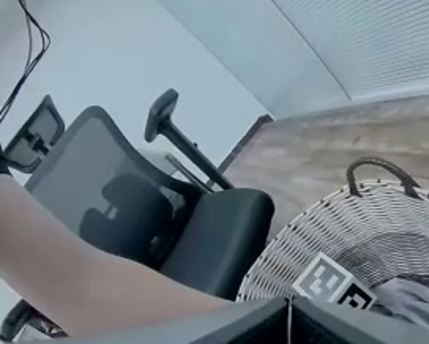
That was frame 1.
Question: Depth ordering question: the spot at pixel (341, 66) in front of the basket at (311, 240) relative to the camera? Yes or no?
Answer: no

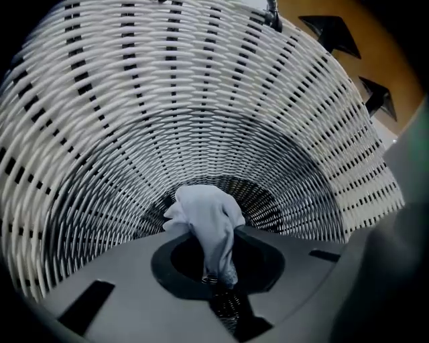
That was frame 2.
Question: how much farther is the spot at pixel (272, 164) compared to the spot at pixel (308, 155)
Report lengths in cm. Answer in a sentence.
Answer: The spot at pixel (272, 164) sits 6.1 centimeters further back.

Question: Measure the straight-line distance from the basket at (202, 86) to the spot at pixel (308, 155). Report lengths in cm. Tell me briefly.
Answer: Close to 20.0 centimeters.

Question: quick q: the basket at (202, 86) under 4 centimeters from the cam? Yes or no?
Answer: no

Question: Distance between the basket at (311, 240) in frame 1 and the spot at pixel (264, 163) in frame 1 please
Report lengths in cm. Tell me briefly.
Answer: Estimated: 149.7 centimeters.

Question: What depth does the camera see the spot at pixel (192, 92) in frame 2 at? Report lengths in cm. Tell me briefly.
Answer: Approximately 9.3 centimeters.

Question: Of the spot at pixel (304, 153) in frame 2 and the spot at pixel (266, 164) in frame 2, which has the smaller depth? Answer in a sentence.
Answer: The spot at pixel (304, 153) in frame 2 sits closer.

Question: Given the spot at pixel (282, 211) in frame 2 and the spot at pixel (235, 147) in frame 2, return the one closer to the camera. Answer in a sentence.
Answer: The spot at pixel (235, 147) in frame 2 is in front.

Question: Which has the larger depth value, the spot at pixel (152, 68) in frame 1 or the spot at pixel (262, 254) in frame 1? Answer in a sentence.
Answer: It's the spot at pixel (152, 68) in frame 1.

